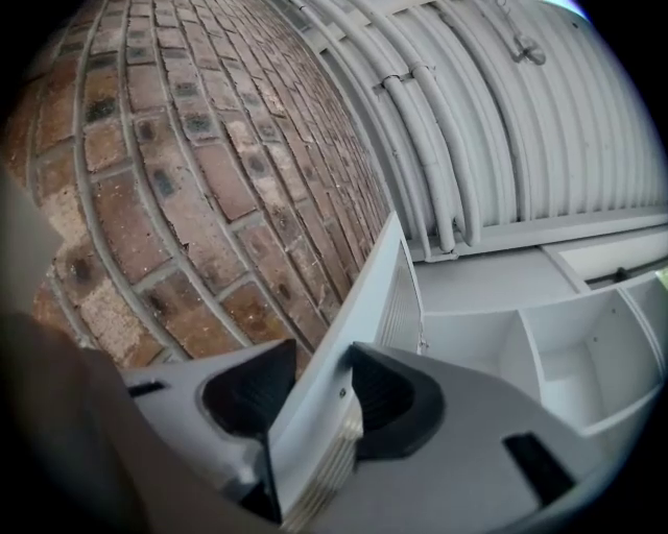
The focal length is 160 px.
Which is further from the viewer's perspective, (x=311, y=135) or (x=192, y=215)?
(x=311, y=135)

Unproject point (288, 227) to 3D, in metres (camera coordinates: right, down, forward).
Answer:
(-0.066, -0.059, 0.240)

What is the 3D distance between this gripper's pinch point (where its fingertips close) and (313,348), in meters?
0.171

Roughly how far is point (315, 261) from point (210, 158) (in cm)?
22.3

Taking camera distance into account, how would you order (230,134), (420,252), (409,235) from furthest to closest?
(409,235) > (420,252) > (230,134)

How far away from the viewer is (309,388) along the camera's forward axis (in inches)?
2.97

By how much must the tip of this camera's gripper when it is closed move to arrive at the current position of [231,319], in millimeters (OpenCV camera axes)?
(-105, 8, 49)

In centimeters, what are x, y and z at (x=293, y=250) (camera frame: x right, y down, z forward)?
(-5.8, -2.3, 24.4)

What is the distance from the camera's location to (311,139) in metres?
0.317

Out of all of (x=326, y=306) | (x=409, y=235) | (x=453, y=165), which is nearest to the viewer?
(x=326, y=306)

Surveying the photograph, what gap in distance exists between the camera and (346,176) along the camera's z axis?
0.432 m

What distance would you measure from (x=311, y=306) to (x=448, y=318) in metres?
0.358

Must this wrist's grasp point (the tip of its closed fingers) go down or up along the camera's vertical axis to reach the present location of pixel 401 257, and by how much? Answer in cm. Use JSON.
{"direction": "up", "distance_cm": 6.5}

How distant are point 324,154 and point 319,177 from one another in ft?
0.298

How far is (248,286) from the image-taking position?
0.588 ft

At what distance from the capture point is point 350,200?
0.430m

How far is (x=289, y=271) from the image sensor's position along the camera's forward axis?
23.3 centimetres

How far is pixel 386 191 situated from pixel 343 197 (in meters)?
0.572

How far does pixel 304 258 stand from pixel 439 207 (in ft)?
2.618

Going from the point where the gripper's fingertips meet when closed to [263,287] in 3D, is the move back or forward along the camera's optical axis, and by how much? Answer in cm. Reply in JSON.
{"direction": "forward", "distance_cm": 8.9}

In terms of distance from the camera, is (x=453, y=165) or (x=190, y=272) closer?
(x=190, y=272)

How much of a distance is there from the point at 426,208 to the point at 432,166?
0.465m

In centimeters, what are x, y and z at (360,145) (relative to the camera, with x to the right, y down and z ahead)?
(14.0, -56.2, 62.8)

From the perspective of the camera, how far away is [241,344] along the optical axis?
16.0 centimetres

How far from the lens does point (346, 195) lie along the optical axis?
1.360 ft

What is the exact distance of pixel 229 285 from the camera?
0.160m
